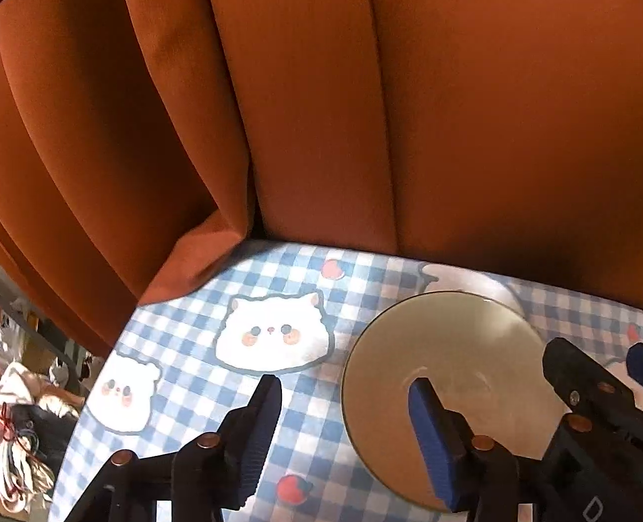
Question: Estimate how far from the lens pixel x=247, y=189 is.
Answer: 24 cm

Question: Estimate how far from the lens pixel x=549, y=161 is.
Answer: 17 cm

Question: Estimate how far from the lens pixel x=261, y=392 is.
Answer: 10 cm

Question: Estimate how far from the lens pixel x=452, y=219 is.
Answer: 24 cm

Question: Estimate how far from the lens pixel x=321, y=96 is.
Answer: 17 cm

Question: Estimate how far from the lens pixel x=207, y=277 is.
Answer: 29 cm

